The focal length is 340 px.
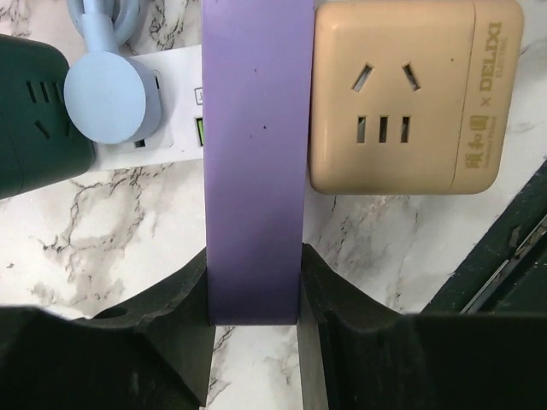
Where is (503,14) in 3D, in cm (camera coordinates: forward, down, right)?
(9.1, -5.3, 6.3)

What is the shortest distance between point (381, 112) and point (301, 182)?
0.105 feet

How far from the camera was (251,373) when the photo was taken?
0.219 m

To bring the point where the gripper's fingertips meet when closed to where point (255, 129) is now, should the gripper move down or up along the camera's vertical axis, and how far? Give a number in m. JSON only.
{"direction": "up", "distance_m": 0.043}

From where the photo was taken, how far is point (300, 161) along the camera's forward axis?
106 millimetres

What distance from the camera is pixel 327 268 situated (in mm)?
109

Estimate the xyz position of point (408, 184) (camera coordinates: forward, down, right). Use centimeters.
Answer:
(10.5, -0.8, 4.2)

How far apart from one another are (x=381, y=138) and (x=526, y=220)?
4.93 inches

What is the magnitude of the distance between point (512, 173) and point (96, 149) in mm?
204

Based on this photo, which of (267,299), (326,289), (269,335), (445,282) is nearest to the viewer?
(326,289)

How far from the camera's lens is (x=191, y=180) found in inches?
7.48

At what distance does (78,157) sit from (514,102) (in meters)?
0.203

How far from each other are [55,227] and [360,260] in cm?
19.0

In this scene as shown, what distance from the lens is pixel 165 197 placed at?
19.5 cm

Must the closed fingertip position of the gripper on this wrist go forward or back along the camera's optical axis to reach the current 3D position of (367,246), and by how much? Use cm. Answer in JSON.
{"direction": "forward", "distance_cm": 3.6}

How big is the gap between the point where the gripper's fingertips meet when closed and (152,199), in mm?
85

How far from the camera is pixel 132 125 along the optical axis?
0.135m

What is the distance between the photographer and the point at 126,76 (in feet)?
0.426

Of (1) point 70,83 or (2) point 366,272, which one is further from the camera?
(2) point 366,272

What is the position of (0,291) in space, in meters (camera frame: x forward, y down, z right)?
(0.232, 0.058, -0.193)

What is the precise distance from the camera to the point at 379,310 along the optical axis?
0.075 meters

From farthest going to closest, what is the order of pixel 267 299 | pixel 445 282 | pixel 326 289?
pixel 445 282 → pixel 267 299 → pixel 326 289

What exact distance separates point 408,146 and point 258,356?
169 millimetres

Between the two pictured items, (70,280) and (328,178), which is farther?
(70,280)

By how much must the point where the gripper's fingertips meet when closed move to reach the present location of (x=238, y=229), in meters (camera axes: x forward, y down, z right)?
(-0.038, -0.012, -0.006)

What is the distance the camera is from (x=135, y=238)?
0.205 meters
